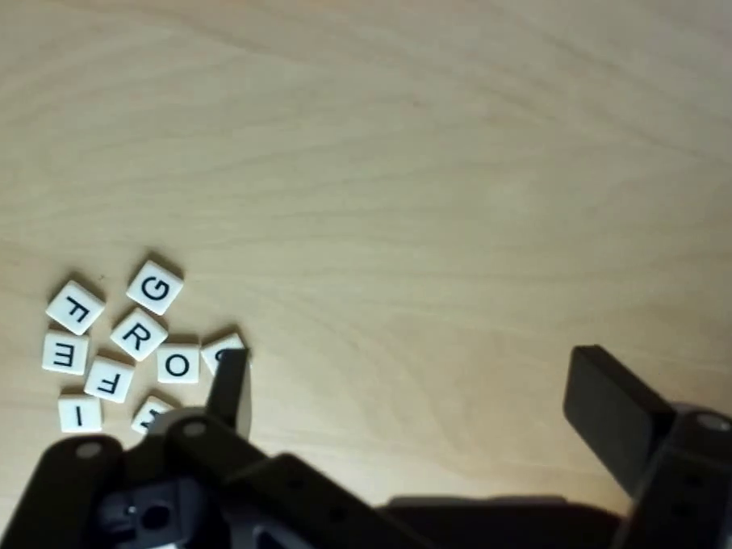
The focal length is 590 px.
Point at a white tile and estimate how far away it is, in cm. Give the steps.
Location: (155, 287)
Opposite edges: (135, 276), (173, 299)
Apparent size = sqrt((173 - 135)^2 + (299 - 276)^2) = 44 px
Actual size ≈ 1.9 cm
Depth = focal length * actual size / apparent size = 590 * 1.9 / 44 = 25.5 cm
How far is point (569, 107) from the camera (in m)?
0.25
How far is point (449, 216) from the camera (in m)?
0.26
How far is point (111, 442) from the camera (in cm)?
11.0
